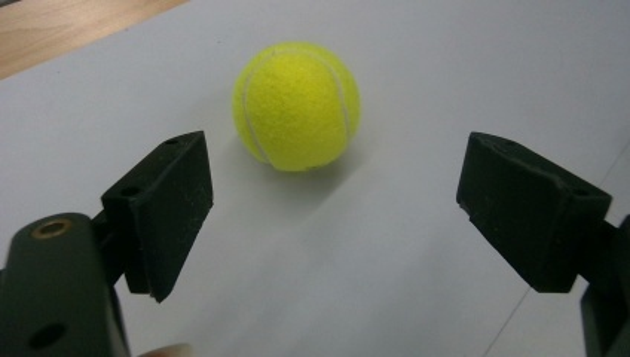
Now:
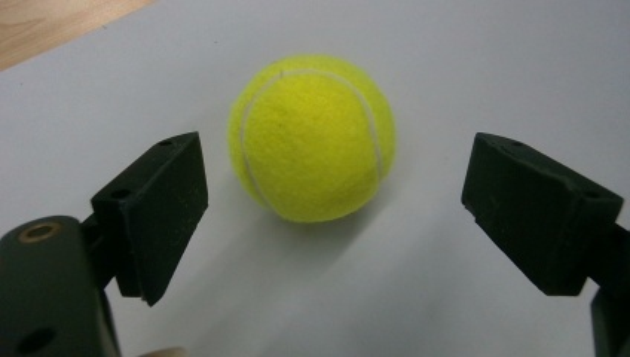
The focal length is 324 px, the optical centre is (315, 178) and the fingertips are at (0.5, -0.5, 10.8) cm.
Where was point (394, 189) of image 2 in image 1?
[365, 153]
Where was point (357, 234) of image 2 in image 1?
[335, 187]
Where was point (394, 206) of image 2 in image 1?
[366, 168]
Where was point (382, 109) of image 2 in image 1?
[348, 79]
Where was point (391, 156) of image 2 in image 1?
[357, 117]
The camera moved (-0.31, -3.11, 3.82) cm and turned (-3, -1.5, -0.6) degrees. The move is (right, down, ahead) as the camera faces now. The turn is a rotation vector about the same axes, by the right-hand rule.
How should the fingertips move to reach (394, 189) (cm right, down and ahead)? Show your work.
Match in image 1: (365, 153)
Lens distortion: small
Corrected for the turn = (365, 153) rotated by (3, 1.5, 0.6) degrees = (374, 136)
Disparity in y = 136 - 189 = -53 px
Pixels from centre = 136 - 178 = -42 px
Depth = (focal length · move down - pixels from centre · move ahead) / disparity = (324 · (-3.11) - (-42) · 3.82) / (-53) = (-1007.64 - (-160.44)) / (-53) = -847.2 / (-53) = 16.0 cm
Right of the camera = (x - centre x) · depth / focal length = (394 - 315) · 16.0 / 324 = 3.9 cm
Down from the camera = (y - centre y) · depth / focal length = (189 - 178) · 16.0 / 324 = 0.5 cm
From the fingertips = (right, down, depth) - fingertips = (3.9, 0.5, 16.0) - (0.5, -0.5, 10.8) = (3.4, 1.0, 5.2) cm
Between the fingers? no
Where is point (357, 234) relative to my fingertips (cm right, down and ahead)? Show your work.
Match in image 1: (335, 187)
Lens distortion: small
Corrected for the turn = (335, 187) rotated by (3, 1.5, 0.6) degrees = (344, 170)
Disparity in y = 170 - 234 = -64 px
Pixels from centre = 170 - 178 = -8 px
Depth = (focal length · move down - pixels from centre · move ahead) / disparity = (324 · (-3.11) - (-8) · 3.82) / (-64) = (-1007.64 - (-30.56)) / (-64) = -977.08 / (-64) = 15.3 cm
Right of the camera = (x - centre x) · depth / focal length = (357 - 315) · 15.3 / 324 = 2.0 cm
Down from the camera = (y - centre y) · depth / focal length = (234 - 178) · 15.3 / 324 = 2.6 cm
From the fingertips = (right, down, depth) - fingertips = (2.0, 2.6, 15.3) - (0.5, -0.5, 10.8) = (1.5, 3.1, 4.5) cm
Between the fingers? no
